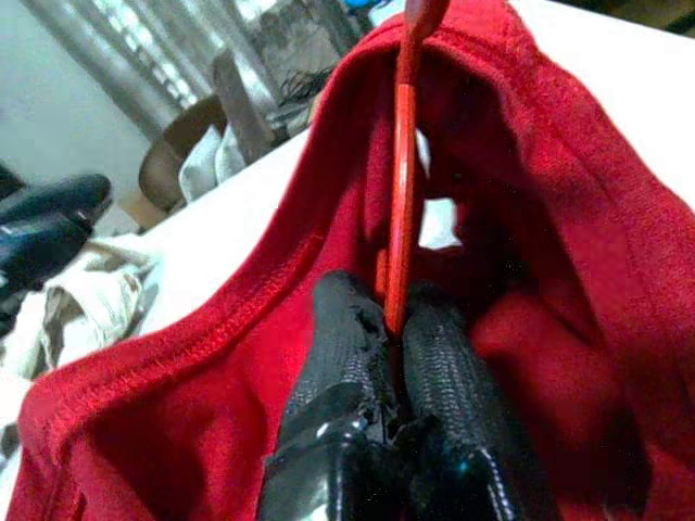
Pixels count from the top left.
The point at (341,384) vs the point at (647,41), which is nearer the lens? the point at (341,384)
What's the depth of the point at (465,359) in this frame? 6.7 centimeters
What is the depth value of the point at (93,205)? 21.5 centimeters
